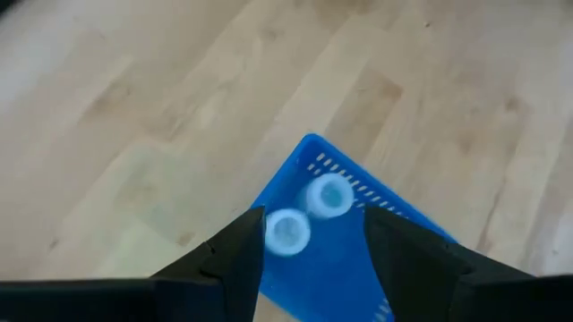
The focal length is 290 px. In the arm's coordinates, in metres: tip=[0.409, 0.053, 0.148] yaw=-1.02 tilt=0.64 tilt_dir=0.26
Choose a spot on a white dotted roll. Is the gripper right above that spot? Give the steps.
White dotted roll: at (287, 233)
Where the gripper would land: (277, 226)
Offset right in the picture ≈ 0.007 m
Offset up in the picture ≈ -0.004 m
Picture right, in the arm's axes = (cos(yaw), sin(yaw)) = (cos(-1.02), sin(-1.02)) = (0.523, -0.852)
Picture up, in the arm's axes = (-sin(yaw), cos(yaw)) = (0.852, 0.523)
Move = offset right × picture right + offset up × picture up = 0.007 × (0.523, -0.852) + (-0.004) × (0.852, 0.523) = (0.000, -0.008) m
Goal = tip + move = (0.409, 0.053) + (0.000, -0.008) = (0.409, 0.045) m
Distance to move = √(0.000² + (-0.008)²) = 0.008 m
Lined up (within 0.02 m)? 0.008 < 0.02, so yes
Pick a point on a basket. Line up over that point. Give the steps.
Basket: at (320, 284)
Where the gripper would land: (277, 226)
Offset right in the picture ≈ 0.048 m
Offset up in the picture ≈ -0.046 m
Picture right, in the arm's axes = (cos(yaw), sin(yaw)) = (cos(-1.02), sin(-1.02)) = (0.523, -0.852)
Picture up, in the arm's axes = (-sin(yaw), cos(yaw)) = (0.852, 0.523)
Move = offset right × picture right + offset up × picture up = 0.048 × (0.523, -0.852) + (-0.046) × (0.852, 0.523) = (-0.014, -0.065) m
Goal = tip + move = (0.409, 0.053) + (-0.014, -0.065) = (0.395, -0.012) m
Distance to move = √((-0.014)² + (-0.065)²) = 0.066 m
Lined up before the move (within 0.02 m)? 0.066 ≥ 0.02, so no
